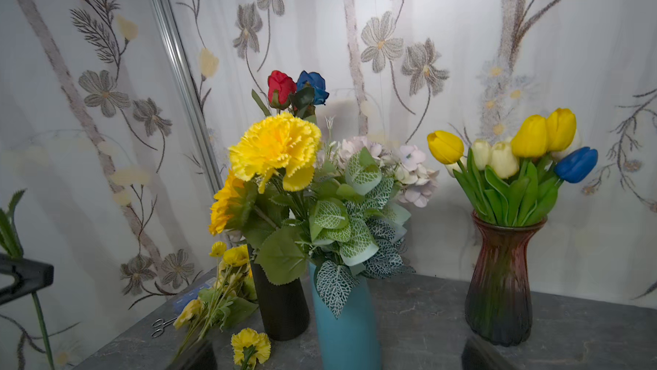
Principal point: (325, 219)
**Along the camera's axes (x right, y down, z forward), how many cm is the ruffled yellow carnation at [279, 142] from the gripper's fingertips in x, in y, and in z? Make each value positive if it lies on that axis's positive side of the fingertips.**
(-4.7, -10.6, 11.3)

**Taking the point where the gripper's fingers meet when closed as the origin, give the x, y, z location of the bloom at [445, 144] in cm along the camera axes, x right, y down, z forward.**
(13.4, -12.9, 20.7)

